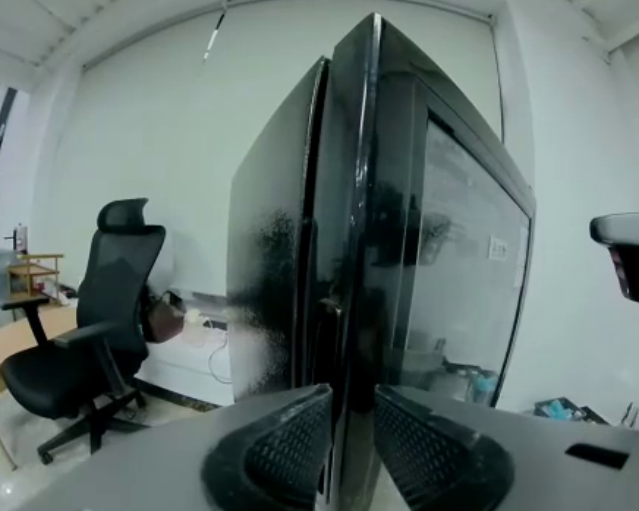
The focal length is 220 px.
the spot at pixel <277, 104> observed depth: 104.3 centimeters
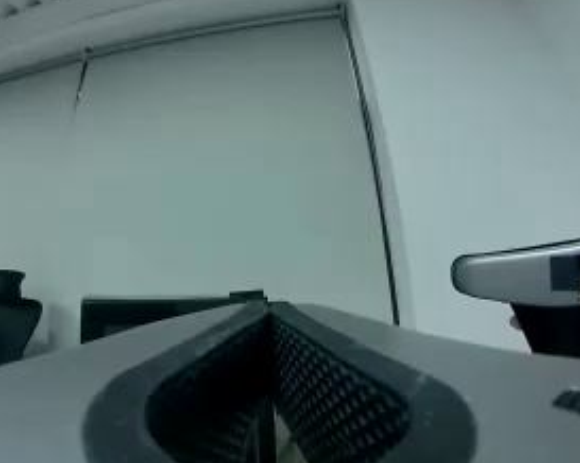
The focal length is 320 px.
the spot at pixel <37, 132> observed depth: 167.0 centimeters
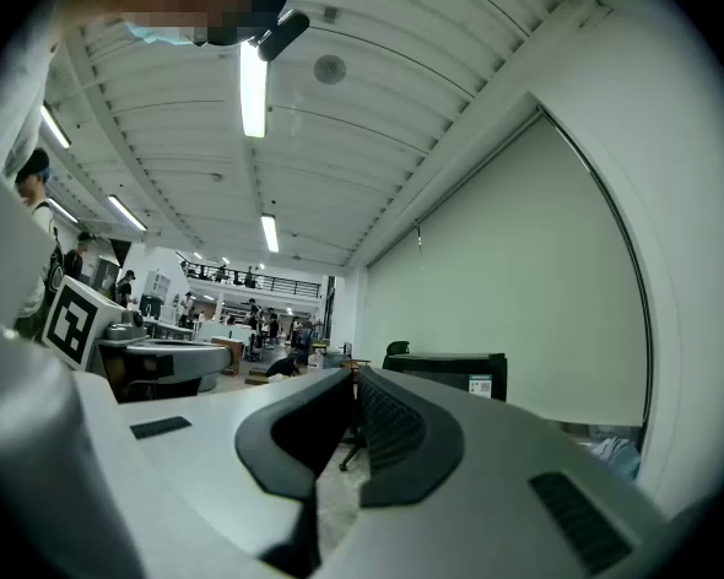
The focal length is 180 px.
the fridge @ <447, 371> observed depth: 54.9 centimeters
